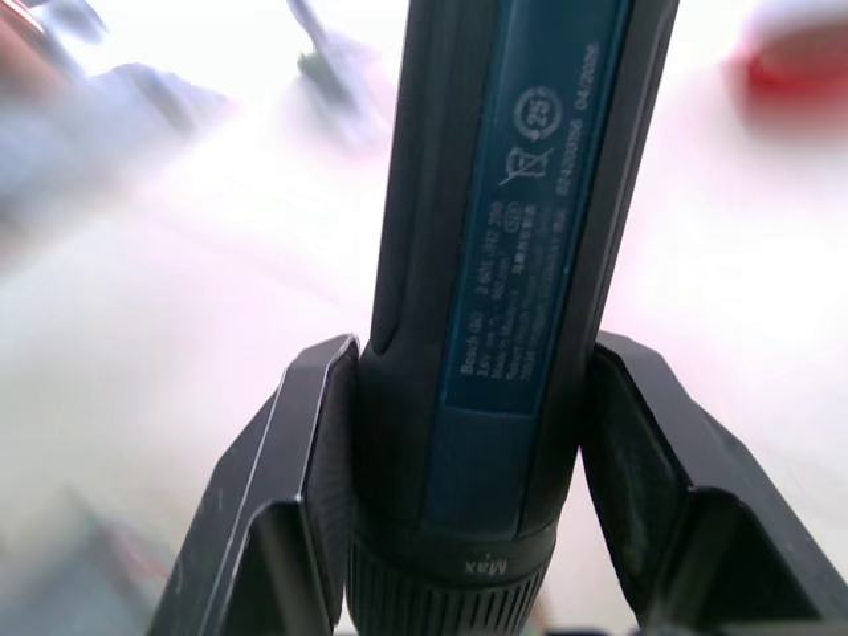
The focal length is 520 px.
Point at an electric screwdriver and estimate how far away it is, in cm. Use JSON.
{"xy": [525, 98], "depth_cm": 6.0}
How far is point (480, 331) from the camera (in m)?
0.068
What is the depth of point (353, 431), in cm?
8.3
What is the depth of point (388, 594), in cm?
8.4
